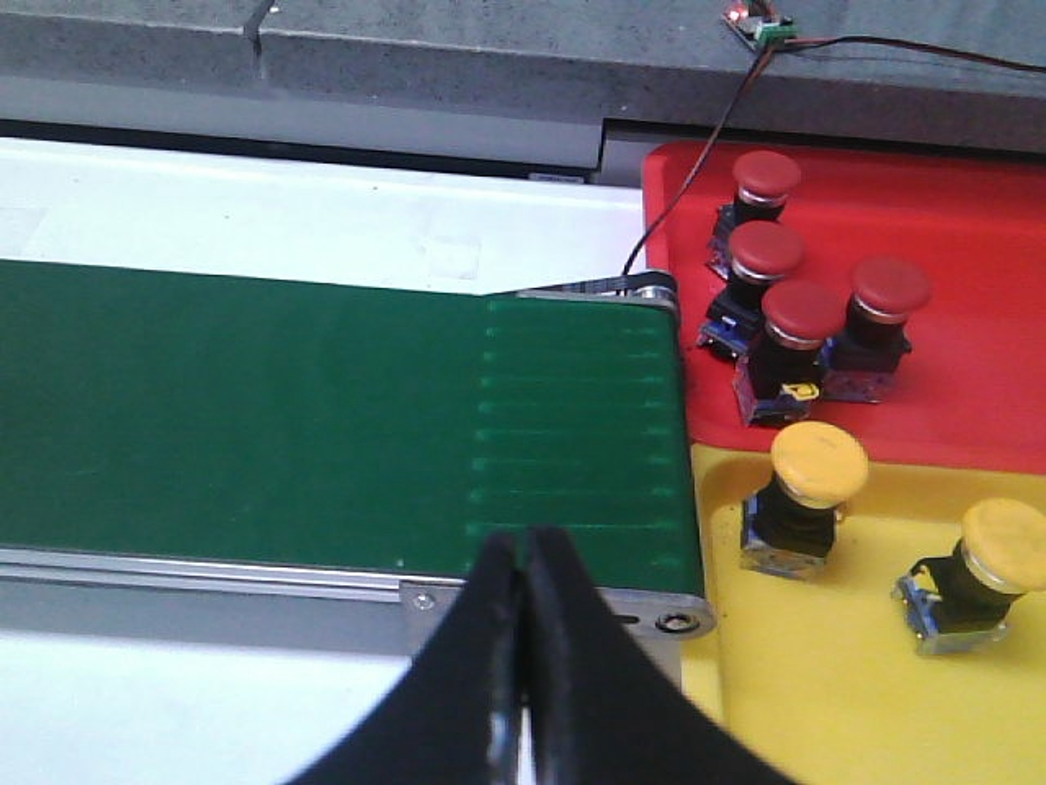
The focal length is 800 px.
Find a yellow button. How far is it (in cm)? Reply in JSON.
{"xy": [819, 462], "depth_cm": 32.2}
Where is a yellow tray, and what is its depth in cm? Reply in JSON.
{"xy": [811, 671], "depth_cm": 34.5}
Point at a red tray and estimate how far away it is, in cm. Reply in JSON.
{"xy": [965, 408], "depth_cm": 44.6}
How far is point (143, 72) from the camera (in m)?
0.52
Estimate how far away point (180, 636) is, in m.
0.34
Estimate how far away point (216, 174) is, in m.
0.56
